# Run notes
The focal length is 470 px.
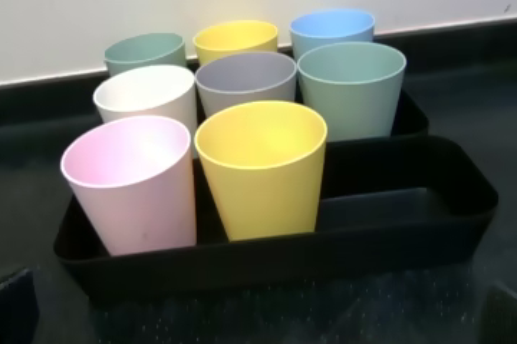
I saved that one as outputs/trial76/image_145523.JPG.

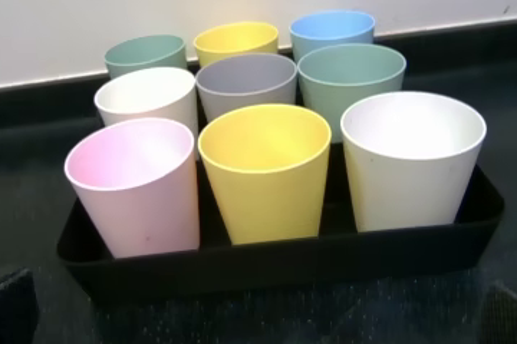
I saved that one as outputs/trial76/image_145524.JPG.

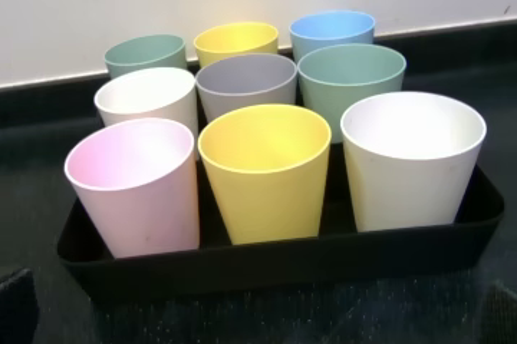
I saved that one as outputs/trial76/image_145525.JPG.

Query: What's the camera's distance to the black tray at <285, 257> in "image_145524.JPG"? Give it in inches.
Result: 10.4
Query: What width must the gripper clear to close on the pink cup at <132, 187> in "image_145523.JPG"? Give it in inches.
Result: 2.6
